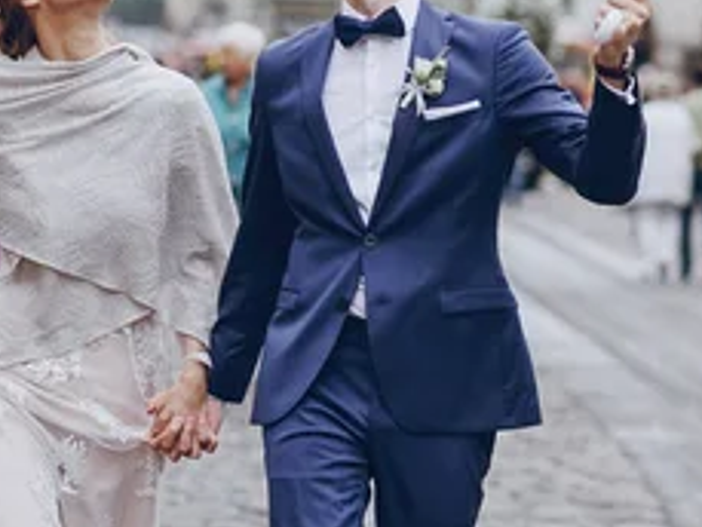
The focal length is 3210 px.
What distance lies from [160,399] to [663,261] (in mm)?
19711

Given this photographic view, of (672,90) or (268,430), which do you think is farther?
(672,90)

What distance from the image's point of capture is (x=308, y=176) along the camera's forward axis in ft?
18.7

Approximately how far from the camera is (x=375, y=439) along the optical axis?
221 inches

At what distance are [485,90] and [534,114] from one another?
10 cm

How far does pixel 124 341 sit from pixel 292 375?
0.39 meters

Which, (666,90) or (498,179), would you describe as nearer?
(498,179)

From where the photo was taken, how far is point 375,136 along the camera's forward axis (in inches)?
224

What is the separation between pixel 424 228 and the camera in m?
5.66

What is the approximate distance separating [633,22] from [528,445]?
8.26 meters

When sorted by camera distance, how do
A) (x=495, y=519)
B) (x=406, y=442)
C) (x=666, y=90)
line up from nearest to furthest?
(x=406, y=442)
(x=495, y=519)
(x=666, y=90)

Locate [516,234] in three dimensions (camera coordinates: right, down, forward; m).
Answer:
(1.70, -0.30, 32.88)

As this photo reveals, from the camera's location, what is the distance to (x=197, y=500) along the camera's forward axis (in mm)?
11223

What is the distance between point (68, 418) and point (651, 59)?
68.9m

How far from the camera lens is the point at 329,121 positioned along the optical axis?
5693 millimetres

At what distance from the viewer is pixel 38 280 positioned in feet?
19.1

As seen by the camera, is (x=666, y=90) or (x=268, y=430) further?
(x=666, y=90)

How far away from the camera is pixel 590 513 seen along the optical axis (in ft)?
37.2

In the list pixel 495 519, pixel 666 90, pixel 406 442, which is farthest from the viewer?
pixel 666 90

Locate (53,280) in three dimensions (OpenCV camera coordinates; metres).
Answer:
(-0.54, 0.03, 5.81)

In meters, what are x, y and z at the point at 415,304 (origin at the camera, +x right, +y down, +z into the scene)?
(0.11, 0.07, 5.61)

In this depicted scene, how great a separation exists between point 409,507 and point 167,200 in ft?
2.43

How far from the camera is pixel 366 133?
18.7 ft
